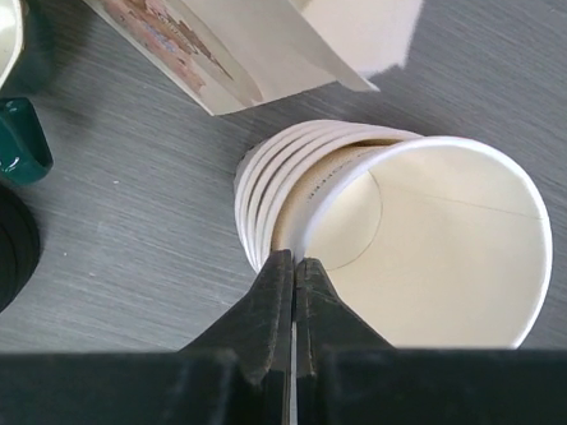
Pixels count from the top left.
(1) Depth of pixel (229,110) from the viewer?
a: 12.3 cm
b: 25.6 cm
c: 53.5 cm
d: 5.9 cm
Solution: b
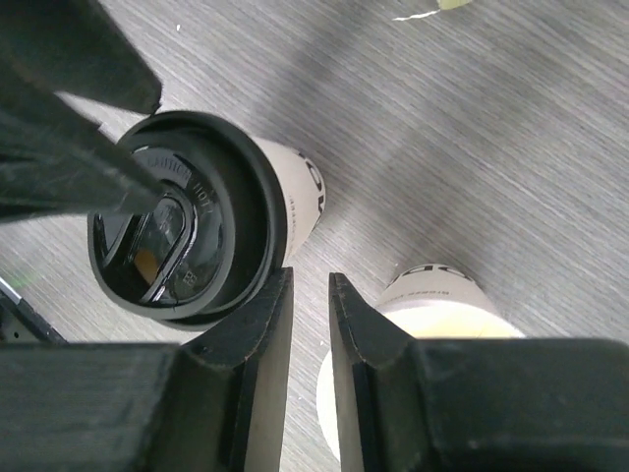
(2) Depth of pixel (497,91) from the viewer?
a: 21.3 cm
b: 5.3 cm
c: 10.6 cm
Solution: a
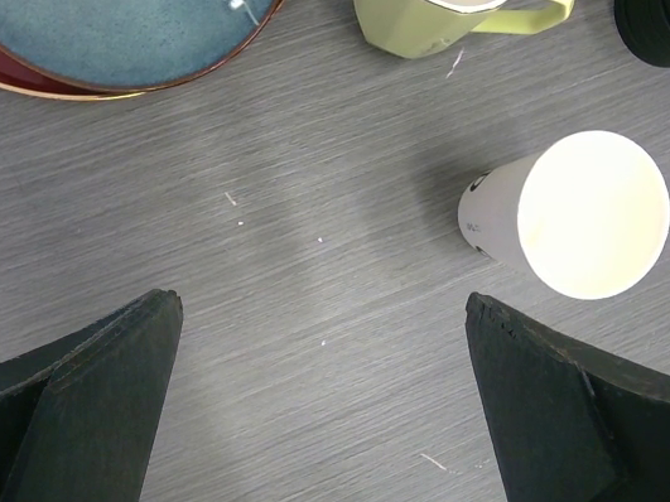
(3) Depth of pixel (439,18) from the viewer?
a: 51.5 cm
b: 24.6 cm
c: 108.0 cm
d: 11.7 cm
Solution: b
